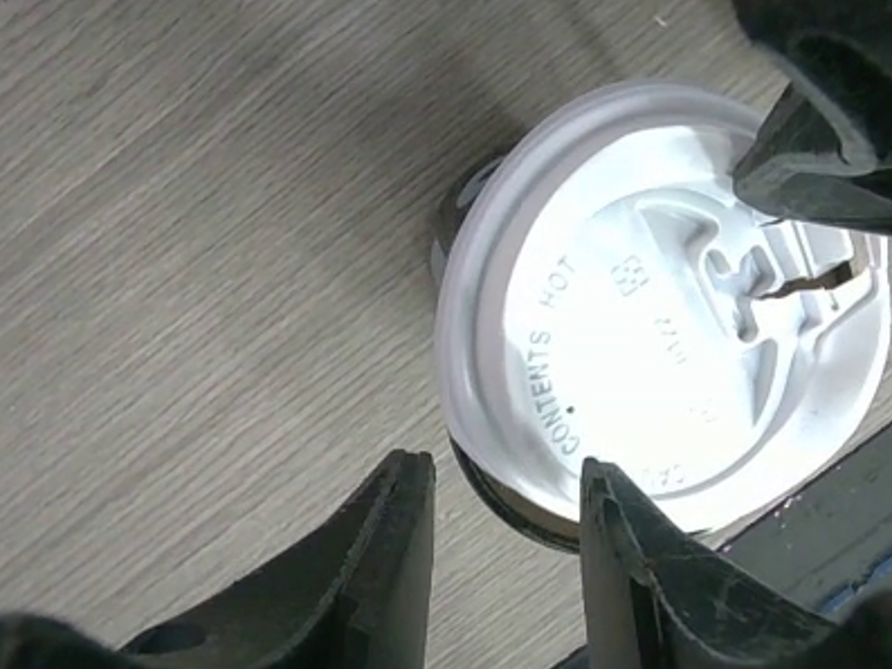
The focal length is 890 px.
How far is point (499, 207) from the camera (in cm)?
15.5
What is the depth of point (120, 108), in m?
0.216
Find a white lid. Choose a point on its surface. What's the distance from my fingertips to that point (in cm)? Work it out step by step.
Where the fingertips would meet: pixel (503, 474), depth: about 14.9 cm
White lid: pixel (627, 322), depth: about 16.8 cm
Forward = object depth - fingertip depth = 16.8 - 14.9 = 1.9 cm
Right of the fingertips: about 2.3 cm
Down from the fingertips: about -2.7 cm
Total distance = sqrt(forward^2 + right^2 + down^2) = sqrt(1.9^2 + 2.3^2 + (-2.7)^2) = 4.0 cm
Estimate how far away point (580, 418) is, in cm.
16.5
